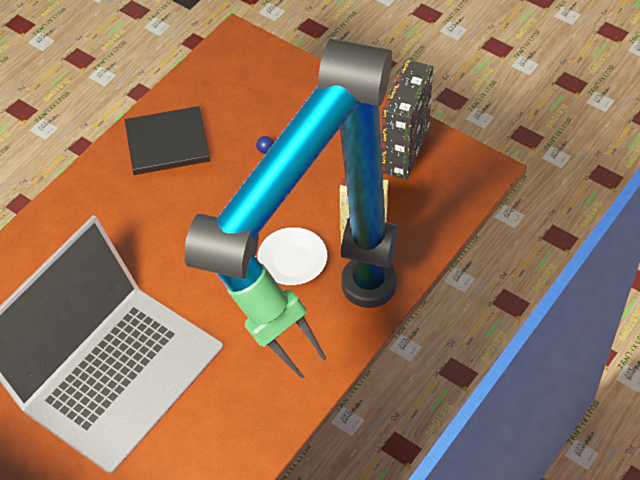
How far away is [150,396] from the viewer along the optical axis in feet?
7.797

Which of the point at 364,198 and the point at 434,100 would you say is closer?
the point at 364,198

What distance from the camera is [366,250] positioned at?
235.6 centimetres

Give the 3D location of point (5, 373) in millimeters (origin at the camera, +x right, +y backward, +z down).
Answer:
(-594, -2313, 252)

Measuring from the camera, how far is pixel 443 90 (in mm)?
3874

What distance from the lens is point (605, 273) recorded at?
2.391 metres

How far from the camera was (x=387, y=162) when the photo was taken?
2.656 m

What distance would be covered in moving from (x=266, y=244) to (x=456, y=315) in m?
0.980

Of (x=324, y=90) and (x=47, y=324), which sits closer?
(x=324, y=90)

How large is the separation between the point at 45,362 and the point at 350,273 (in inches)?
24.84

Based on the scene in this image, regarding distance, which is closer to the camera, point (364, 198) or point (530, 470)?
point (364, 198)

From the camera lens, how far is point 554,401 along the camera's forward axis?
2.653 meters

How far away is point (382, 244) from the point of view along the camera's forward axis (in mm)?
2347

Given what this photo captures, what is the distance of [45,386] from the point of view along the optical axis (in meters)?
2.395

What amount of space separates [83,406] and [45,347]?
5.35 inches

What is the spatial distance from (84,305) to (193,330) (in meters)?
0.221

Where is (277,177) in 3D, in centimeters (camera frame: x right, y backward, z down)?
(-6.5, -186.6, -9.5)
